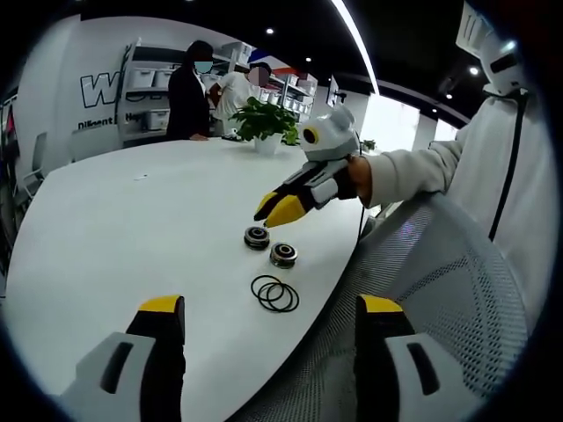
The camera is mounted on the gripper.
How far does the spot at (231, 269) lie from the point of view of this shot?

Close to 251 mm.

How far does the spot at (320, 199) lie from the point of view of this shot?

Close to 226 mm.

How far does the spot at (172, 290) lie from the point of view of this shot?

Close to 194 mm.

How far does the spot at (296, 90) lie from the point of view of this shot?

Close to 3468 mm.

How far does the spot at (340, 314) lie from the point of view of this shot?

Close to 216 mm.

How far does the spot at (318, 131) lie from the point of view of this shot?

Close to 229 mm.

